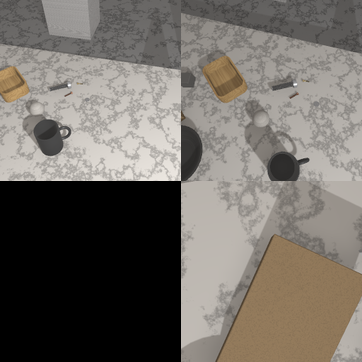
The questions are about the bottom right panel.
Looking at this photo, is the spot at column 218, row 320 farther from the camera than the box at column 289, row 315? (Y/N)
Y

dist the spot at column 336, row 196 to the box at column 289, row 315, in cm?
The spot at column 336, row 196 and the box at column 289, row 315 sit about 15.3 cm from each other.

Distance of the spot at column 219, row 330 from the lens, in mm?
The z-distance from the camera to the spot at column 219, row 330 is 270 mm.

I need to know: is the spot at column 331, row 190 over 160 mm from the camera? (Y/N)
Y

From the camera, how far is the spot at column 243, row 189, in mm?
The camera sees the spot at column 243, row 189 at a depth of 261 mm.

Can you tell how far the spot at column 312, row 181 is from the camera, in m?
The spot at column 312, row 181 has a depth from the camera of 0.267 m.

